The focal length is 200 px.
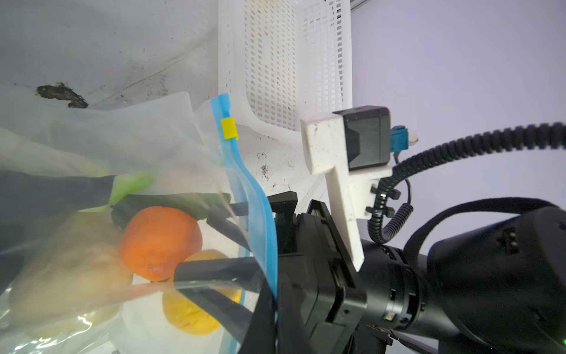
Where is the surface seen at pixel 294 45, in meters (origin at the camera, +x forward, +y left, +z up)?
(0.424, -0.035, 0.256)

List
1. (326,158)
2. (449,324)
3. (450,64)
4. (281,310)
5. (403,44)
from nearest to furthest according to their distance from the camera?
1. (281,310)
2. (326,158)
3. (449,324)
4. (450,64)
5. (403,44)

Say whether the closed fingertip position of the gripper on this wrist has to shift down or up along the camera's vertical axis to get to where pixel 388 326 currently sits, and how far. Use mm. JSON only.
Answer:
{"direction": "down", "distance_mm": 47}

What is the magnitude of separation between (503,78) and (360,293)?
0.59m

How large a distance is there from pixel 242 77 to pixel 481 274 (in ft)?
0.72

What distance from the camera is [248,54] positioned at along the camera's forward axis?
333 mm

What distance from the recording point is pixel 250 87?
335 millimetres

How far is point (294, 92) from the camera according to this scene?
41.9cm

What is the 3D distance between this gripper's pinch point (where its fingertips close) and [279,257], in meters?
0.02

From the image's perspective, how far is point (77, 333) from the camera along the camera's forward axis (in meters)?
0.16

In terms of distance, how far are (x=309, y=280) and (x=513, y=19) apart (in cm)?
64.4

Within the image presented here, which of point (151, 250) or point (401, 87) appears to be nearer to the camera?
point (151, 250)

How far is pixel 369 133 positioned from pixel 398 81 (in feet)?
1.85

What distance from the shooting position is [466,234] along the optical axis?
0.12 m

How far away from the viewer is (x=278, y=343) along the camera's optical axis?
6.2cm

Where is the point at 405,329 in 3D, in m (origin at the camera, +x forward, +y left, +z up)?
(0.138, -0.089, -0.101)

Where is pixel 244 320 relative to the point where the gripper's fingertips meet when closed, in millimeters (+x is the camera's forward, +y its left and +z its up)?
(17, 18, -26)

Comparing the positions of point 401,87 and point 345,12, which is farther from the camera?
point 401,87

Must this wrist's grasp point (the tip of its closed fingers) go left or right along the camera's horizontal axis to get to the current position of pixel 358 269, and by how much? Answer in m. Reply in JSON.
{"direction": "right", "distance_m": 0.050}

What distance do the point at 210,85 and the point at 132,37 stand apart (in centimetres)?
9.5

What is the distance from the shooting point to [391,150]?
0.375 ft

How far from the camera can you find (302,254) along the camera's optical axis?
0.12 m

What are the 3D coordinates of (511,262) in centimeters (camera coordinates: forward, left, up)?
(9.3, -11.0, -3.8)

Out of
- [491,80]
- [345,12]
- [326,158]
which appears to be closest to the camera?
[326,158]

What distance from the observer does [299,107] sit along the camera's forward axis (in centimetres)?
43.0

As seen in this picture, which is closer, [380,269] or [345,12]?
[380,269]

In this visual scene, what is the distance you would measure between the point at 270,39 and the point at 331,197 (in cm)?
35.1
